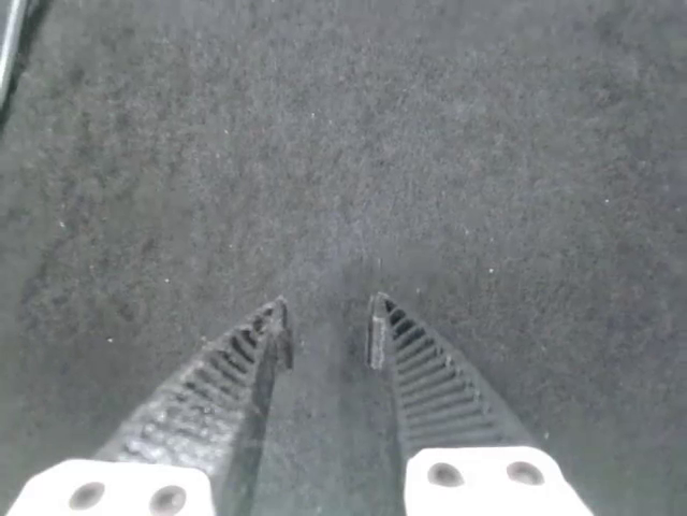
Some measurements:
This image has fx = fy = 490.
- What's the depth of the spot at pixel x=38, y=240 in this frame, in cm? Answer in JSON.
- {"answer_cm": 15.3}
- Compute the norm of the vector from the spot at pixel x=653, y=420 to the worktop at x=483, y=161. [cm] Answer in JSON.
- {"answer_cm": 8.2}
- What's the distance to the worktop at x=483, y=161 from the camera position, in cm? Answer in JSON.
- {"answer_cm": 13.9}
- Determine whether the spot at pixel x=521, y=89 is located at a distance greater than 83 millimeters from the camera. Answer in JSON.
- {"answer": true}
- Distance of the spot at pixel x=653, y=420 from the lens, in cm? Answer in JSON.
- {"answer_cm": 12.8}
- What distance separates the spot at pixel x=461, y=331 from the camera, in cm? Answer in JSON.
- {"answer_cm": 13.6}
